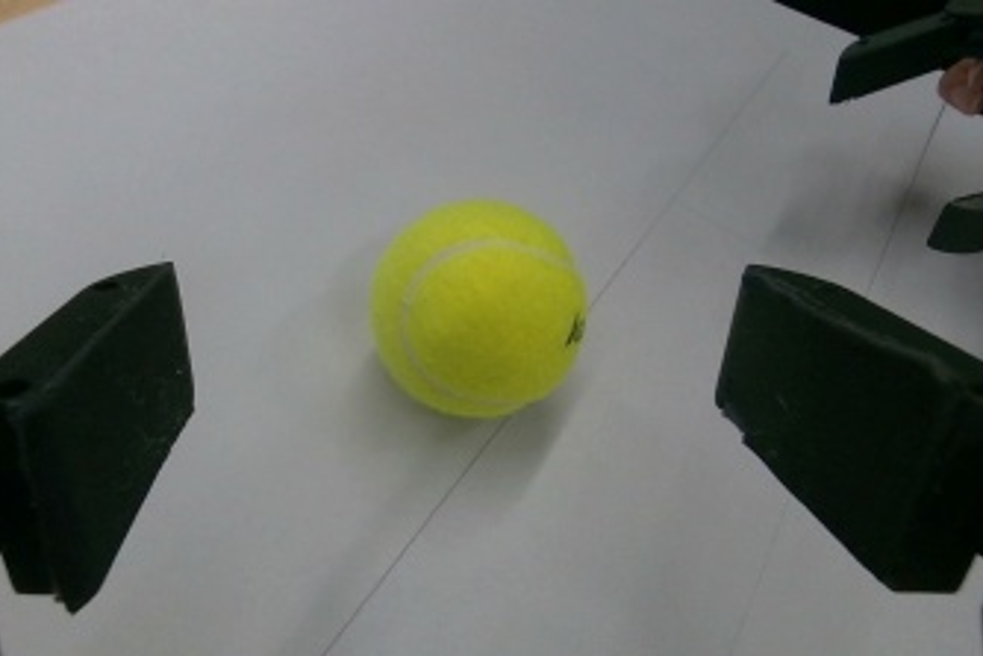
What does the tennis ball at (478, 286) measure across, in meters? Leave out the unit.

0.062

